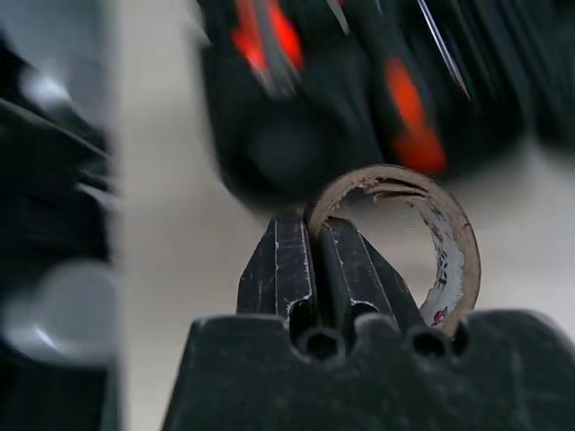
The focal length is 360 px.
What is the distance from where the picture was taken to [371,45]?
183 mm

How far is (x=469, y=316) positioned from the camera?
2.37 inches

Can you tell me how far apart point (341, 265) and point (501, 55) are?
155 millimetres

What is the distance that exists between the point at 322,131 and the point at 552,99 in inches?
3.99

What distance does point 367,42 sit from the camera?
18.4 centimetres

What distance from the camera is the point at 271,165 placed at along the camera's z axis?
171mm

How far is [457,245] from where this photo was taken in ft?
0.312

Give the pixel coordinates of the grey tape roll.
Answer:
[408, 241]

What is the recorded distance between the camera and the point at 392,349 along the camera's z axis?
0.178 feet

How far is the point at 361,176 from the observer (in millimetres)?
95

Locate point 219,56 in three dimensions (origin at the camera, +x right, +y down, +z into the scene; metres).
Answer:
(-0.034, -0.086, 0.191)

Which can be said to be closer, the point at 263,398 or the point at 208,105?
the point at 263,398

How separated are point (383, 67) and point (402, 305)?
148 millimetres

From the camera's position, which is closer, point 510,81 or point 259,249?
point 259,249

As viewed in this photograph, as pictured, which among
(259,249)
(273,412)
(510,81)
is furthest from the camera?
(510,81)

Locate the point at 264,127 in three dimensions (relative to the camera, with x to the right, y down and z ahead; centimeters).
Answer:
(-0.9, -4.3, 17.8)

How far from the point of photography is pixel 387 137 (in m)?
0.166
